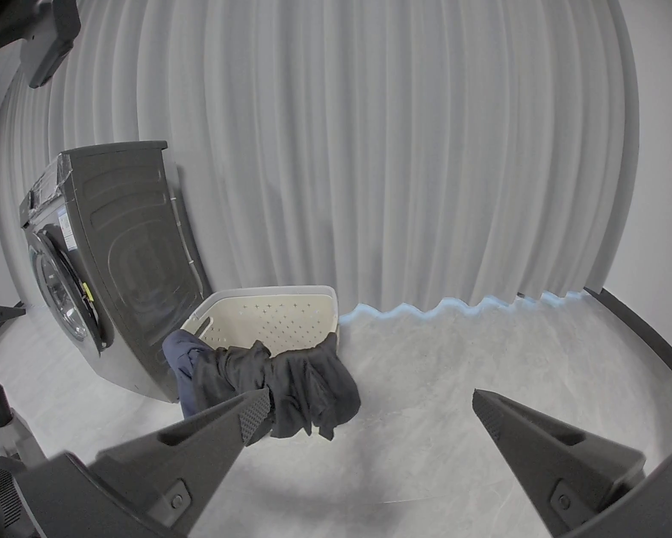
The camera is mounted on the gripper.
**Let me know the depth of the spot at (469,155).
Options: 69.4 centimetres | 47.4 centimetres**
69.4 centimetres

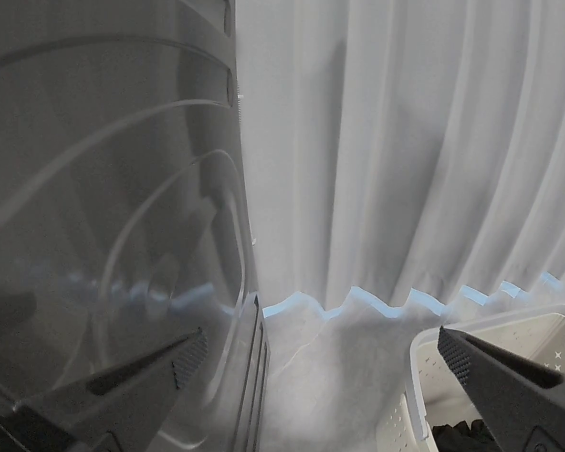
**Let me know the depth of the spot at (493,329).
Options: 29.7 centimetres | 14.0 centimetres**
29.7 centimetres

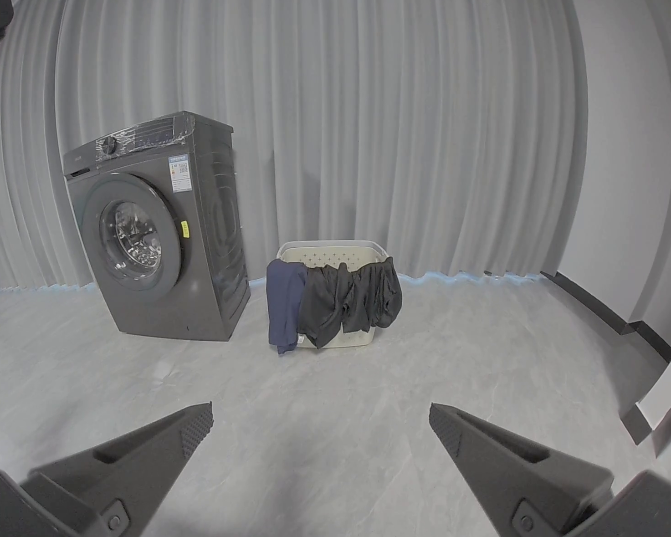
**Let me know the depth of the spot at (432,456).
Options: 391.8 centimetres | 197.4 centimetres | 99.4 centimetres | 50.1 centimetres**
50.1 centimetres

